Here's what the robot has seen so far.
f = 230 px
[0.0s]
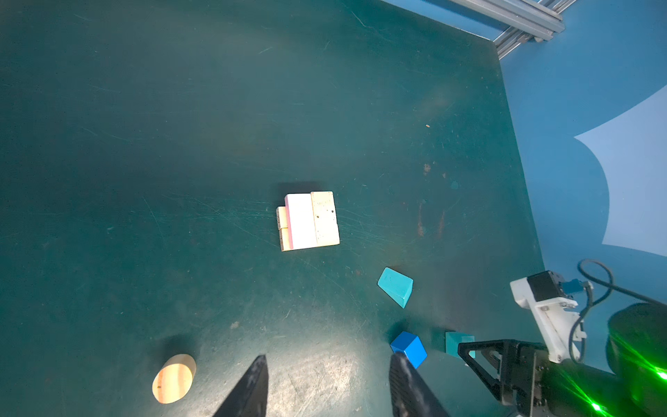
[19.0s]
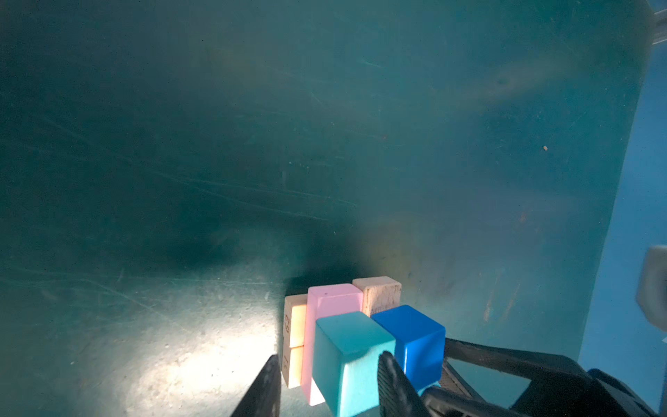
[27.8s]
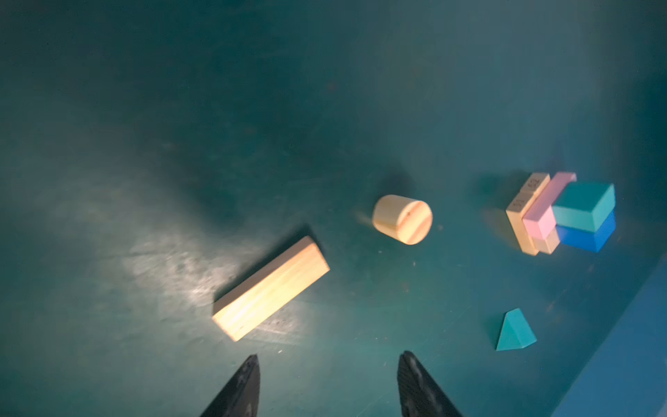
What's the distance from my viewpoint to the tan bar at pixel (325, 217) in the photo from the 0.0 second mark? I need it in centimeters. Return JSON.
{"value_cm": 28.5}
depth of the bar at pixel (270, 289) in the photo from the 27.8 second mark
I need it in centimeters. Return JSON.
{"value_cm": 14.6}
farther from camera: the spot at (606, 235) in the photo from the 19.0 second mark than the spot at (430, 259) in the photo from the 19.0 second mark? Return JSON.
{"value": true}
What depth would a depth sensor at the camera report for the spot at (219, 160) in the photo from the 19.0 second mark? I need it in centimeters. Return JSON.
{"value_cm": 11.7}
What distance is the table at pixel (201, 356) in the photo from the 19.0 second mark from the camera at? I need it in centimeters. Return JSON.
{"value_cm": 12.7}
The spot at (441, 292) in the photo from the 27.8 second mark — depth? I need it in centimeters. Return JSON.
{"value_cm": 24.3}
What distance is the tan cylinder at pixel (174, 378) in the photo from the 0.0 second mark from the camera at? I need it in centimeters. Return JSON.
{"value_cm": 20.5}
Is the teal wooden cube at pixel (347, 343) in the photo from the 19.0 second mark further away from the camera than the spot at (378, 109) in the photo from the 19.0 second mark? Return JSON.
{"value": false}
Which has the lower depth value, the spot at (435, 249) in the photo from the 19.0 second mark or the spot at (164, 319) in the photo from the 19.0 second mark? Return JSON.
{"value": "spot at (164, 319) in the photo from the 19.0 second mark"}
